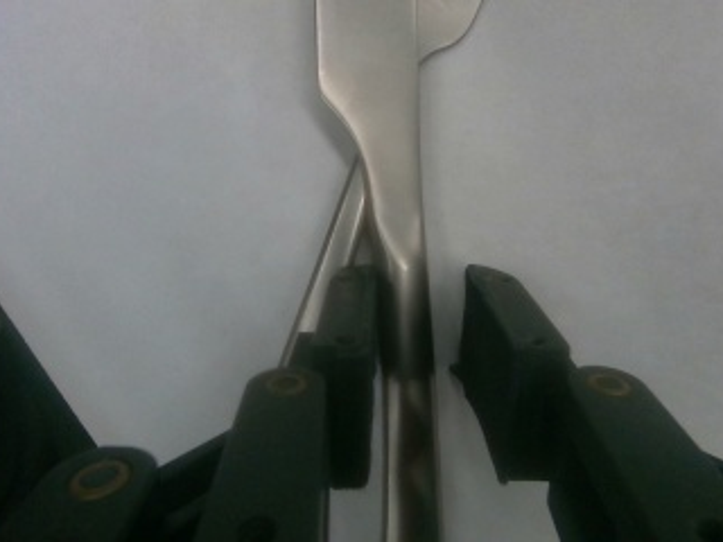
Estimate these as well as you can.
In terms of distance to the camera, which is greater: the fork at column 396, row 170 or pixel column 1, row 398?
pixel column 1, row 398
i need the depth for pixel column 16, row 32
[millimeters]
110mm
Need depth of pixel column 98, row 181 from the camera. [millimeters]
112mm
